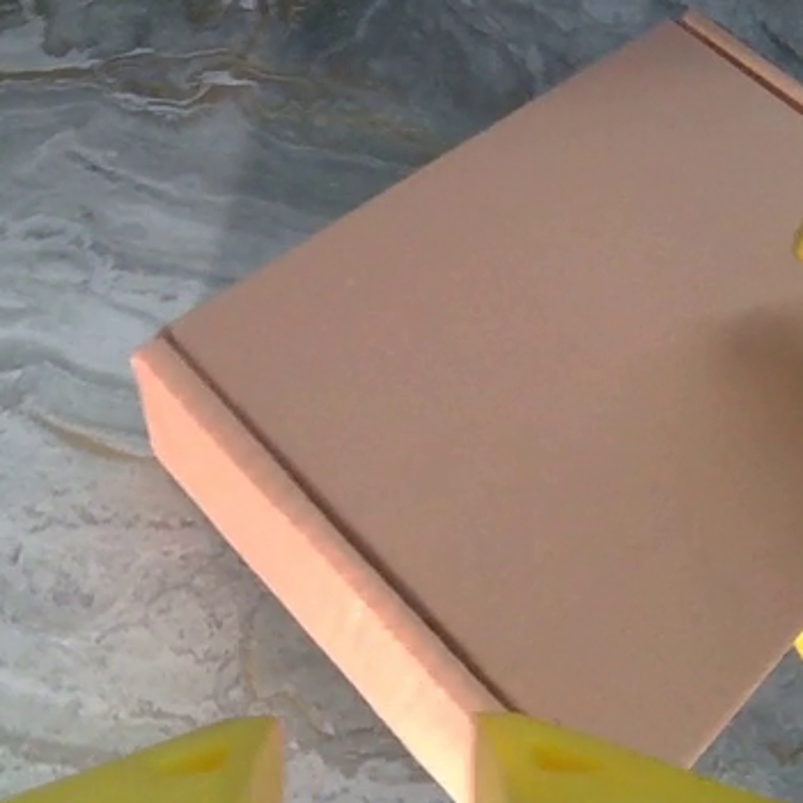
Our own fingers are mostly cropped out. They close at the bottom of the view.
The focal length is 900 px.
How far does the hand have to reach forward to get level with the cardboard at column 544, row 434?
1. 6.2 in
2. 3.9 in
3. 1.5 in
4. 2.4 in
4. 2.4 in
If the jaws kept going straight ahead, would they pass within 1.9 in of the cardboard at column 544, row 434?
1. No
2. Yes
2. Yes
